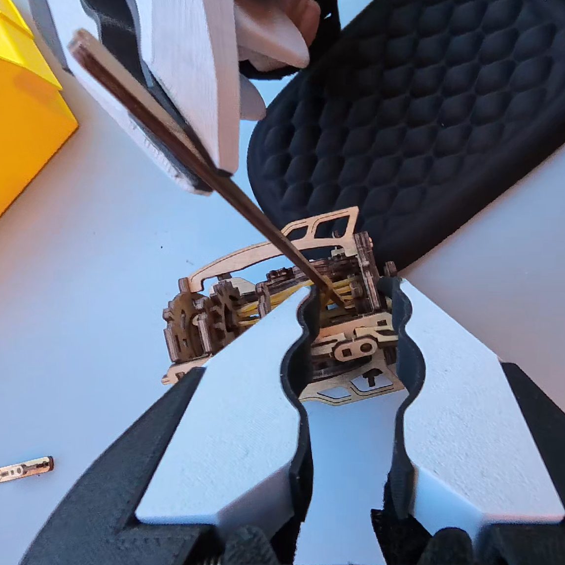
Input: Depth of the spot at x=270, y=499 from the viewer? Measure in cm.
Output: The spot at x=270, y=499 is at a depth of 6.7 cm.
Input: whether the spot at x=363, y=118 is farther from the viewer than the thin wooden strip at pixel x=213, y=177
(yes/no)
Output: yes
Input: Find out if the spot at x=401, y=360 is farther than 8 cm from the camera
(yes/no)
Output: yes
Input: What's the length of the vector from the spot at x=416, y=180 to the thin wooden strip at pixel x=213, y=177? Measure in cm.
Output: distance from the spot at x=416, y=180 to the thin wooden strip at pixel x=213, y=177 is roughly 12.4 cm
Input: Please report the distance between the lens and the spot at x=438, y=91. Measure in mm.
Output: Along the camera's viewing axis, the spot at x=438, y=91 is 194 mm out.
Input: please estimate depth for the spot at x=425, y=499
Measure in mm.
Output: From the lens, the spot at x=425, y=499 is about 62 mm away.
